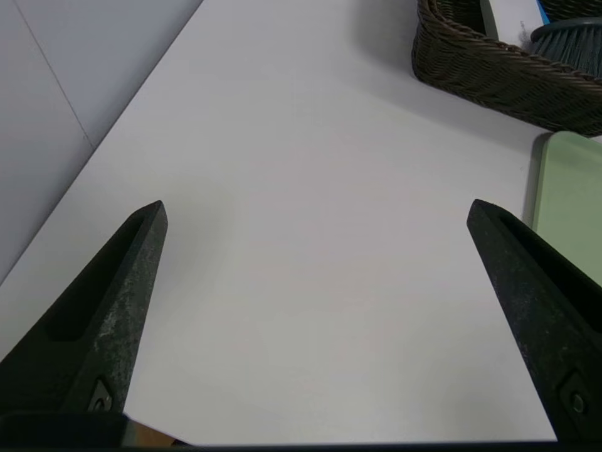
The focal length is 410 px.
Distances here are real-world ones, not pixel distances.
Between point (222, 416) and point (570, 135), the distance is 47 centimeters.
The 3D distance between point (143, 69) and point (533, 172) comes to 44 centimeters.
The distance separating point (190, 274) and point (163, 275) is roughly 2 centimeters.
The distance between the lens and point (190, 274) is 35 centimeters.
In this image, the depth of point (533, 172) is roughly 45 centimeters.
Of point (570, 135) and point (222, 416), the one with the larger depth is point (570, 135).
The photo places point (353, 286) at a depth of 37 centimeters.
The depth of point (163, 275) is 35 centimeters.
